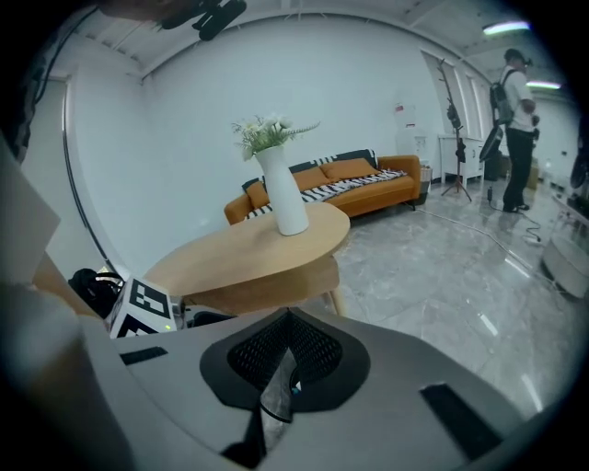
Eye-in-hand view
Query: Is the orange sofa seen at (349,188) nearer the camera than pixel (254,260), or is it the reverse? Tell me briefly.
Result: Closer: pixel (254,260)
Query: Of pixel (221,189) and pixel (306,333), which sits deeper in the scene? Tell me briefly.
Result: Pixel (221,189) is further away.
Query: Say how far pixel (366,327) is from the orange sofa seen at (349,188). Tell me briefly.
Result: It's about 108.4 cm.
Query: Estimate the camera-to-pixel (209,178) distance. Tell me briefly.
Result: Depth: 135.4 cm.
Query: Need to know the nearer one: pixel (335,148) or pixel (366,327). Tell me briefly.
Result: Pixel (366,327) is closest.
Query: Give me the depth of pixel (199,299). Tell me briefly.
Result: It's roughly 29.1 cm from the lens.
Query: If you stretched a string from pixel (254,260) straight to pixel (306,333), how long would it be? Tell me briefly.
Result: approx 27.4 cm
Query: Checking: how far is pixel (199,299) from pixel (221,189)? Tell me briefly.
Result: Approximately 146.4 cm.
